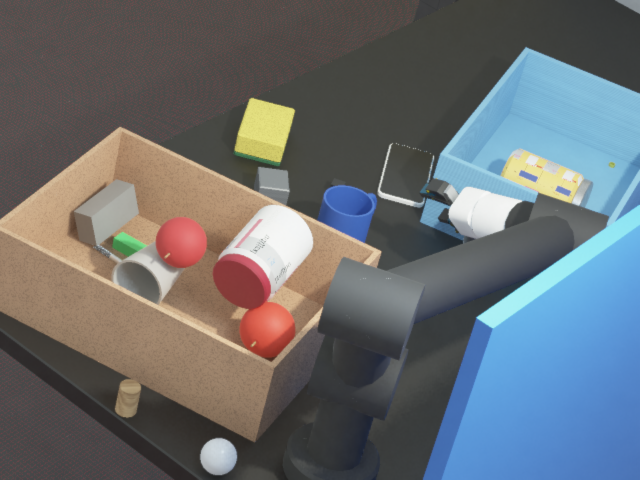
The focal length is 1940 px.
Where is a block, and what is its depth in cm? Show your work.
Position in the image: (106, 212)
Edges: (78, 234), (134, 191)
Apparent span = √((134 − 78)² + (234 − 191)²) = 71 px
Physical span ≈ 9.7 cm
Distance from the camera = focal length × physical span ÷ apparent span = 1940 × 9.7 ÷ 71 = 265.0 cm
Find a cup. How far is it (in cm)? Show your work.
Position in the image: (146, 274)
Edges: (128, 257), (170, 288)
Apparent span = √((170 − 128)² + (288 − 257)²) = 52 px
Physical span ≈ 6.7 cm
Distance from the camera = focal length × physical span ÷ apparent span = 1940 × 6.7 ÷ 52 = 250.0 cm
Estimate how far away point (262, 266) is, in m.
2.409
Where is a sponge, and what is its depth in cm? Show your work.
Position in the image: (264, 132)
Edges: (241, 126), (287, 138)
Apparent span = √((287 − 241)² + (138 − 126)²) = 48 px
Physical span ≈ 7.0 cm
Distance from the camera = focal length × physical span ÷ apparent span = 1940 × 7.0 ÷ 48 = 282.9 cm
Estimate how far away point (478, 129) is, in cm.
288.1
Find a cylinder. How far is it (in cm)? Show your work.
Position in the image: (128, 398)
Edges: (124, 416), (131, 380)
Apparent span = √((131 − 124)² + (416 − 380)²) = 37 px
Physical span ≈ 4.5 cm
Distance from the camera = focal length × physical span ÷ apparent span = 1940 × 4.5 ÷ 37 = 235.9 cm
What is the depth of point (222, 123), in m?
2.892
